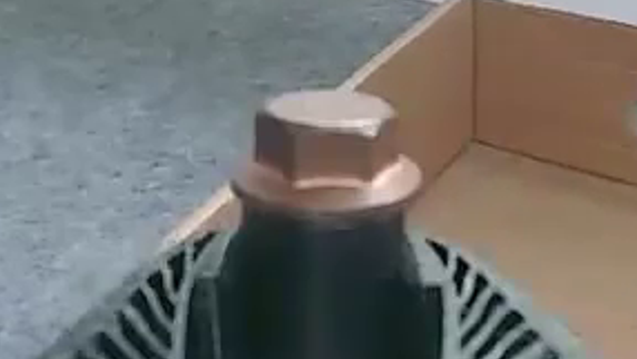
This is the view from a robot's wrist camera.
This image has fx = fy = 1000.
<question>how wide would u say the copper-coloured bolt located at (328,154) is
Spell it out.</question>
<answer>seventeen millimetres</answer>
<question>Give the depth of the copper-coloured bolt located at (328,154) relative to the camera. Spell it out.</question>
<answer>one hundred nine millimetres</answer>
